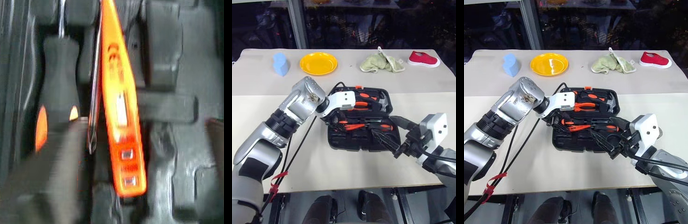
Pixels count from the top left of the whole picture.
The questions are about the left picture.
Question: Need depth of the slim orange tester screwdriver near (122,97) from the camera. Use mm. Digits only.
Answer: 118

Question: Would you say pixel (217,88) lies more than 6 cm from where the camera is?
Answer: yep

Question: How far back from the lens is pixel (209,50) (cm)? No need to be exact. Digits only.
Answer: 15

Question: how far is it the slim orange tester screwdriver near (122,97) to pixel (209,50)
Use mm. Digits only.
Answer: 71

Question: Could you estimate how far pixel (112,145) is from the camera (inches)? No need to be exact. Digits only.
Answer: 5

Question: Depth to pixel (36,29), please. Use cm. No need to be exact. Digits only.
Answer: 13

